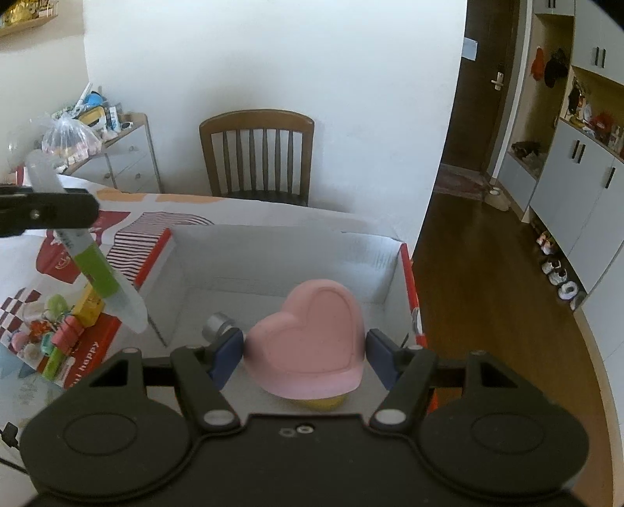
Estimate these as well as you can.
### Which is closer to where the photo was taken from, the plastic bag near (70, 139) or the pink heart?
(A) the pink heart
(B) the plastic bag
A

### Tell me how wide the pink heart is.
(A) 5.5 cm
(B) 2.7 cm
A

